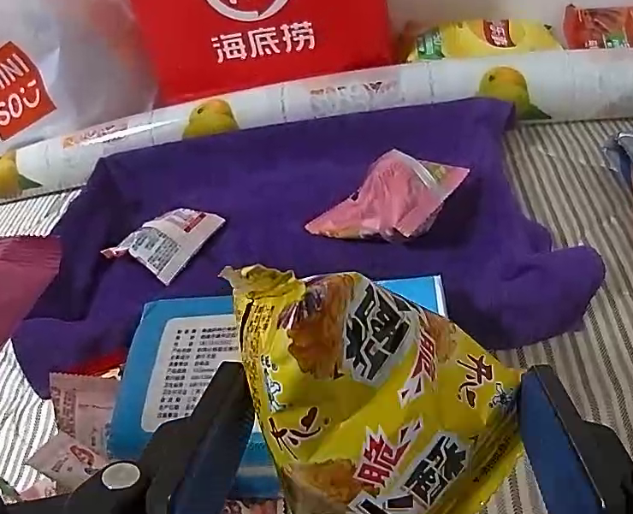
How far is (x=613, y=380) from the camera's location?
242 mm

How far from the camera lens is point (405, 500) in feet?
0.321

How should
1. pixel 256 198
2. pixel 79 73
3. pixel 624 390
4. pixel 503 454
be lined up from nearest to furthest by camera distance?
1. pixel 503 454
2. pixel 624 390
3. pixel 256 198
4. pixel 79 73

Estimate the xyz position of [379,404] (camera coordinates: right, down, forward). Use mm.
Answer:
(12, 29, 100)

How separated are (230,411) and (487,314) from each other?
19.0 centimetres

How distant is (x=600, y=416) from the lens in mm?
230

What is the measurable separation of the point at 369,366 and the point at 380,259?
233mm

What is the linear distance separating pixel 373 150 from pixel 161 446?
35.7 cm

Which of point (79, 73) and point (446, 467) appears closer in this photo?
point (446, 467)

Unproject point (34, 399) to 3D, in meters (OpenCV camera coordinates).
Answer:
(-0.195, 0.097, 0.315)

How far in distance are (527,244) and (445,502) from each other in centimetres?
20.9

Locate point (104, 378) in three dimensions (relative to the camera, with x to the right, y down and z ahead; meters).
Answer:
(-0.115, 0.065, 0.261)

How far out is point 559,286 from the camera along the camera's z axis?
249 mm

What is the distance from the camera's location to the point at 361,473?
3.79 inches

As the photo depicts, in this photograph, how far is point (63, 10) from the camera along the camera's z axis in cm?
40.9

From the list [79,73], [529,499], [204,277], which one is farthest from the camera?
[79,73]

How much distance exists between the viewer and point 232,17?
1.401 feet

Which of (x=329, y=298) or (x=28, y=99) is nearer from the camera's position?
(x=329, y=298)

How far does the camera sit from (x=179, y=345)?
0.246 metres

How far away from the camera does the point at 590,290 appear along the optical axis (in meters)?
0.250

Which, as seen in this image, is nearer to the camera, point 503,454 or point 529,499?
point 503,454

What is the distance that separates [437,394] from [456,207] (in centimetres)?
25.7
